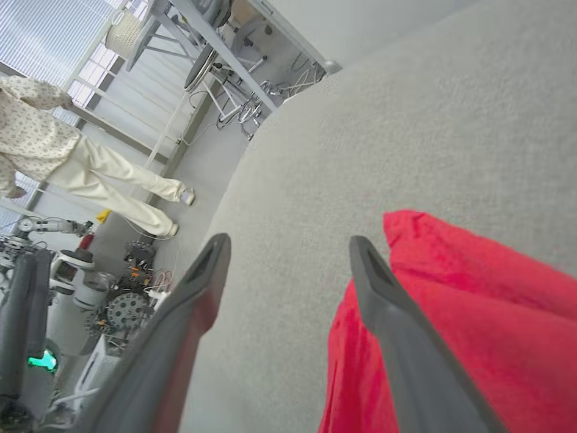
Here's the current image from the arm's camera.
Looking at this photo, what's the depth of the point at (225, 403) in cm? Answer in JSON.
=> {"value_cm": 34.1}
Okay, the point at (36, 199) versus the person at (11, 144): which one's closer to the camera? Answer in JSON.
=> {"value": "person at (11, 144)"}
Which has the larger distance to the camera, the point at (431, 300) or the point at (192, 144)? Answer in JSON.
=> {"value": "point at (192, 144)"}
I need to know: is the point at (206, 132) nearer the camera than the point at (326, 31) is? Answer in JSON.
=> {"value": false}
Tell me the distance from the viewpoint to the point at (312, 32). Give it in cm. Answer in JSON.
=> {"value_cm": 72.4}
